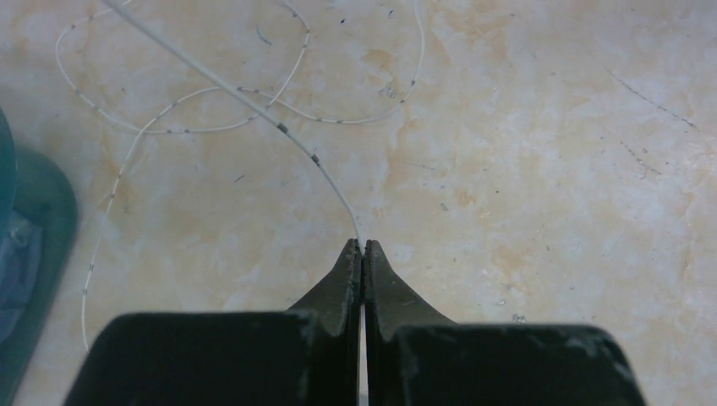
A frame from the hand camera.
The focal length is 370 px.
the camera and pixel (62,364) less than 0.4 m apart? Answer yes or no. yes
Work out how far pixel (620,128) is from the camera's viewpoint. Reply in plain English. It's about 0.242 m away.
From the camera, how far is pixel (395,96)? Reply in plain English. 0.252 m, roughly.
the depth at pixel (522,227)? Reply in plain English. It's roughly 0.238 m from the lens.
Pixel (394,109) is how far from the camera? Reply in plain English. Approximately 0.251 m.
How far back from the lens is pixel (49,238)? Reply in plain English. Approximately 0.249 m.
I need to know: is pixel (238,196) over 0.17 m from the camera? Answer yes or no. yes
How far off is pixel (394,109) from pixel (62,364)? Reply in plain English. Somewhere around 0.284 m.
